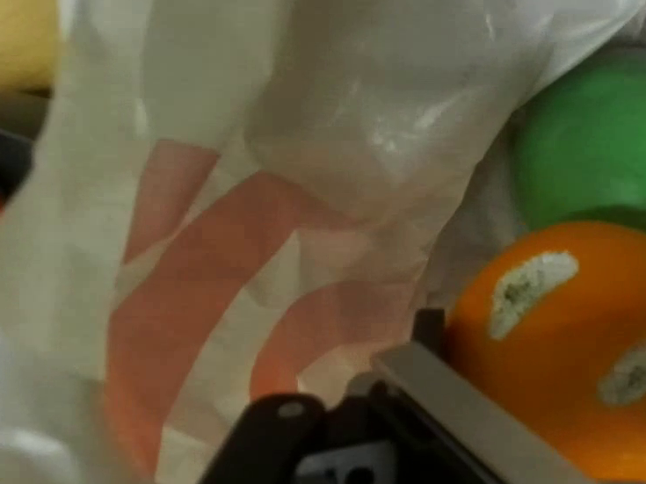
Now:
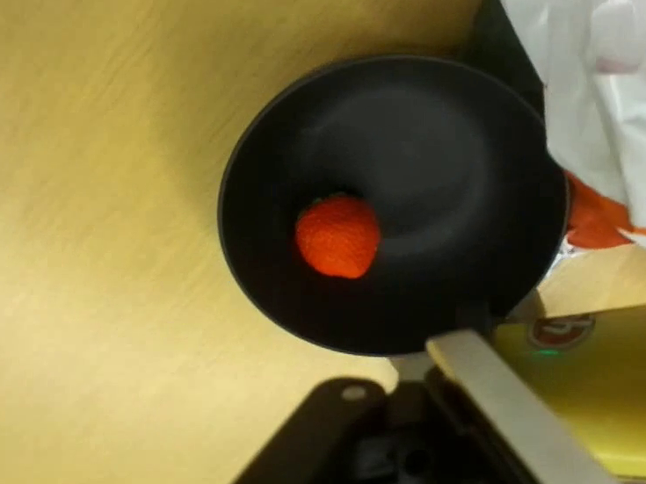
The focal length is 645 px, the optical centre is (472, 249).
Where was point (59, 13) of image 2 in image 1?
out of view
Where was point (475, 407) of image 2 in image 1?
on the gripper
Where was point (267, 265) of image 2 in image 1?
out of view
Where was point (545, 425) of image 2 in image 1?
on the gripper
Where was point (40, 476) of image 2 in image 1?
out of view
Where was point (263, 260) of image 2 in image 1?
out of view
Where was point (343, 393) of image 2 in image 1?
on the gripper
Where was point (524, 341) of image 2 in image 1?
moved
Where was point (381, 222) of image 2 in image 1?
hidden
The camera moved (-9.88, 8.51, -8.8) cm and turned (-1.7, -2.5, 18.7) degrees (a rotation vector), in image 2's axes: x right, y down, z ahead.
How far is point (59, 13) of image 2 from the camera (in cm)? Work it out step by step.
Match in image 1: out of view, so can't triangulate
Estimated depth ≈ 29.8 cm
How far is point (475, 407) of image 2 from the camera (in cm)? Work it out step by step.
Match in image 1: it moves with the camera, so can't triangulate
Estimated depth ≈ 10.3 cm
